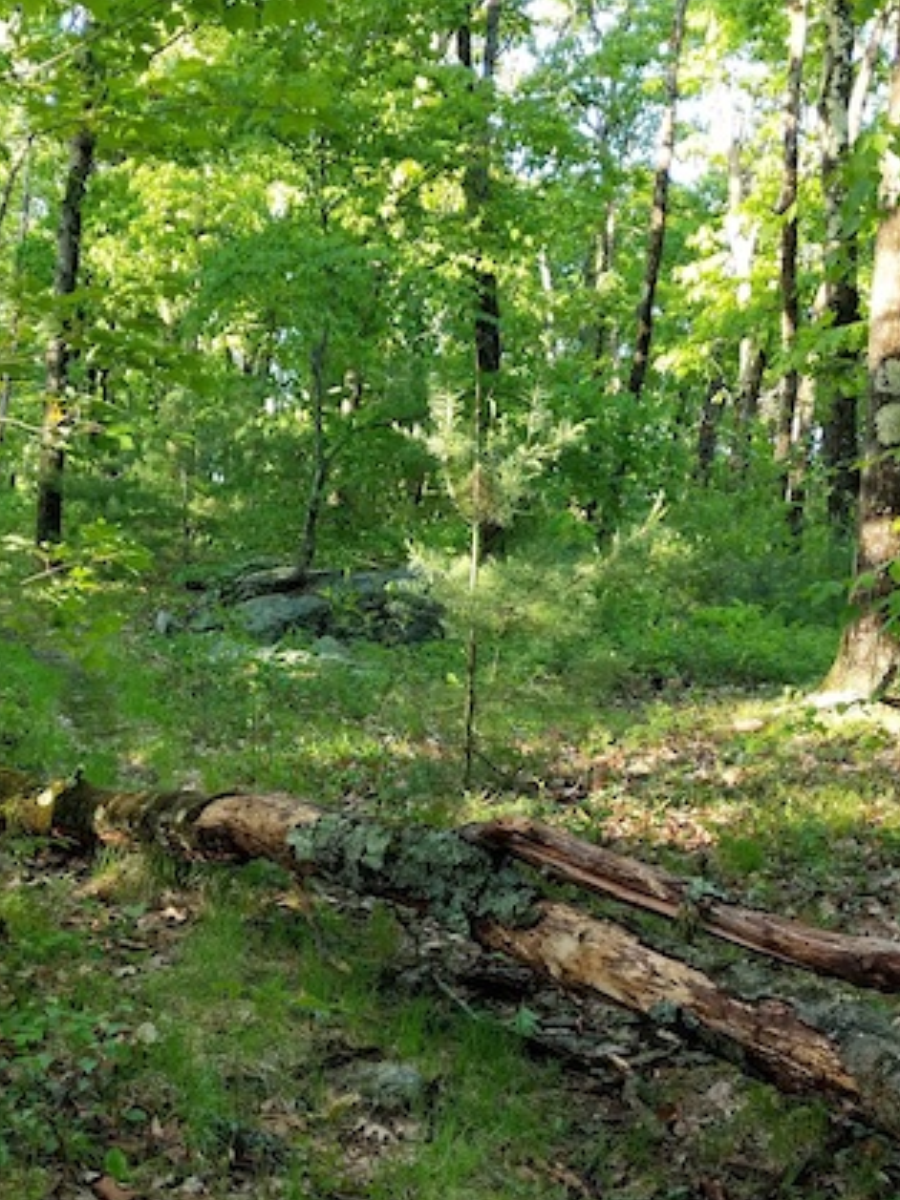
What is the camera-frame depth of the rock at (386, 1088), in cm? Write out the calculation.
Opposite edges: (352, 1085), (429, 1085)
Physical size across the line of sight ≈ 35.8 cm
Apparent size = 429 - 352 = 77 px
Focal length ≈ 1230 px
Distance = focal length * physical size / apparent size = 1230 * 35.8 / 77 = 571.9 cm
